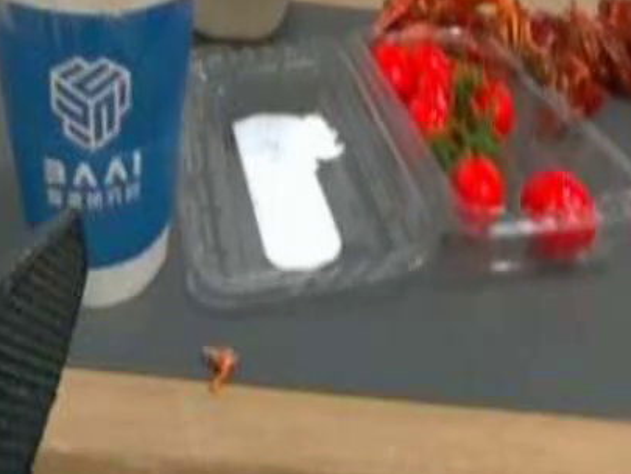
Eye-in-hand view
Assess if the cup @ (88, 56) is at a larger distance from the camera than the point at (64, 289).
yes
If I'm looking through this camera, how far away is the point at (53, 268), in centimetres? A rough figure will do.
11cm
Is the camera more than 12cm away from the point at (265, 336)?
yes
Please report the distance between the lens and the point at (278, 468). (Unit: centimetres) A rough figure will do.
25cm
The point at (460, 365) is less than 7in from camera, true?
no
